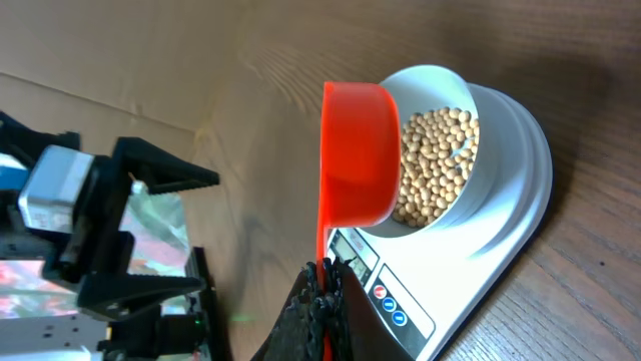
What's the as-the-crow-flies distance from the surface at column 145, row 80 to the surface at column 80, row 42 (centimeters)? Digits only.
15.0

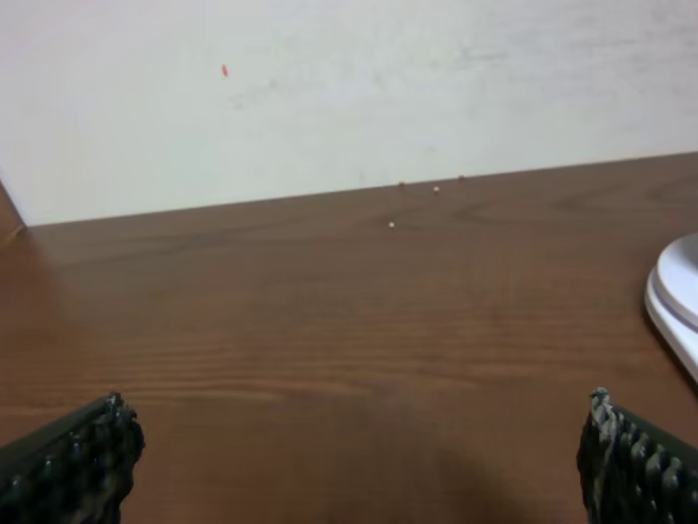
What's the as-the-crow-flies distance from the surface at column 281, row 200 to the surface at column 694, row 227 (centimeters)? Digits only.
45.5

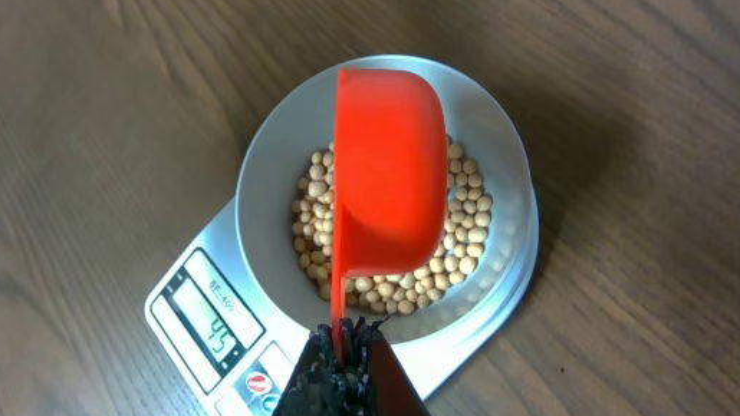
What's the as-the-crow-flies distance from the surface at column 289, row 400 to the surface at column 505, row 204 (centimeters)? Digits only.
14.2

